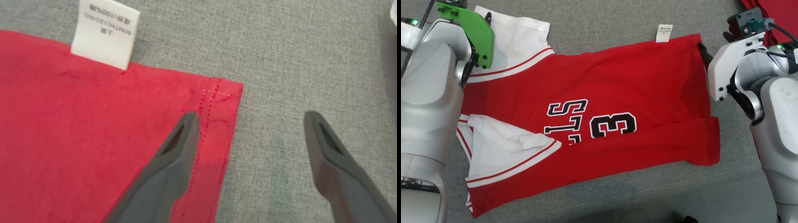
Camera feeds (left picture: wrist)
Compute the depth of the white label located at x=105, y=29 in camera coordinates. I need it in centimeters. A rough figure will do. About 13 cm.
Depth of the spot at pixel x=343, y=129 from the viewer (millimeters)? Roughly 150 mm.
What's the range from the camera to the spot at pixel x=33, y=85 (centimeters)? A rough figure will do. Somewhere near 14 cm.
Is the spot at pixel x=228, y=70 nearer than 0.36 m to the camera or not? yes
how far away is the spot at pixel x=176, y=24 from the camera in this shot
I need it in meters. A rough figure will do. That's 0.15 m.
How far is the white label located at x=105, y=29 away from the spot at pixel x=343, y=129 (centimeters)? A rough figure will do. It's about 14 cm.
